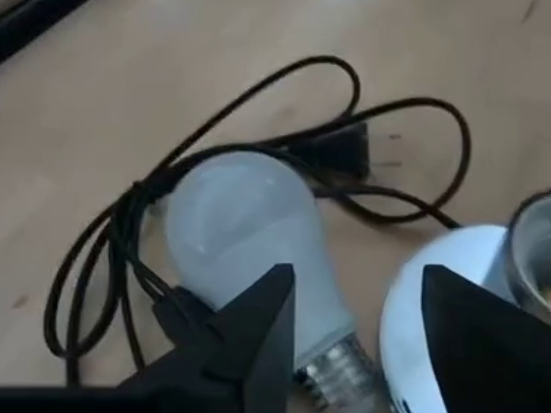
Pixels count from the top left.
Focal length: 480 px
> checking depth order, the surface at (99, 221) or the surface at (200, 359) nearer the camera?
the surface at (200, 359)
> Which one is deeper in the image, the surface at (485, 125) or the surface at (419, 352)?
the surface at (485, 125)
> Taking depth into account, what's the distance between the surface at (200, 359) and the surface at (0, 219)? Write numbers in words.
twenty-four centimetres
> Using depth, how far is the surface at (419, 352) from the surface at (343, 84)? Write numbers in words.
seventeen centimetres
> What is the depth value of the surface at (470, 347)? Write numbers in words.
eight centimetres
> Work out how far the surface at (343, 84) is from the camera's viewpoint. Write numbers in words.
twenty-seven centimetres
